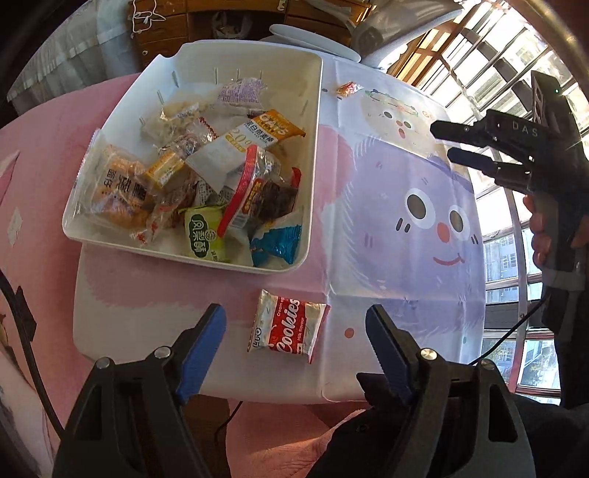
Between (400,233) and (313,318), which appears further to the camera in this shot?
(400,233)

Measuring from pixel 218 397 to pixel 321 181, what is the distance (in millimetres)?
296

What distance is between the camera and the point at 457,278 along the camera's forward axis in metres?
0.301

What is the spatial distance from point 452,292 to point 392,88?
0.444 metres

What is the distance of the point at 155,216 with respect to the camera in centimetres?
19.6

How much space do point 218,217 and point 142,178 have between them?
3.98 inches

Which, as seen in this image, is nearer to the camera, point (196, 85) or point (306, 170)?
point (306, 170)

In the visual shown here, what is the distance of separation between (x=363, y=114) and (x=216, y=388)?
0.467m

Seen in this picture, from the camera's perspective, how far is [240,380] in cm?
21.9

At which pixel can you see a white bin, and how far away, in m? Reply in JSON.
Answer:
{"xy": [313, 154], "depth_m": 0.191}

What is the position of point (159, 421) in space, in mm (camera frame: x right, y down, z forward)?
(-37, 48, 40)

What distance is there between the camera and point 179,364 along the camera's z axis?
6.7 centimetres

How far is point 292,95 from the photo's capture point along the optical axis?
31.2 centimetres

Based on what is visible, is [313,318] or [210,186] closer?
[210,186]

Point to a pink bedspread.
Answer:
[32, 154]

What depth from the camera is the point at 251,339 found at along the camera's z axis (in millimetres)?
222

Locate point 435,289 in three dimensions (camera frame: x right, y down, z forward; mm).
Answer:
(211, 59, 287)

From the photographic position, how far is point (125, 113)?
190mm

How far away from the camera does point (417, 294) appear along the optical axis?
0.917 ft

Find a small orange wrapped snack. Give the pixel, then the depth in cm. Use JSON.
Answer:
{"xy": [348, 88], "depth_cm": 32.3}
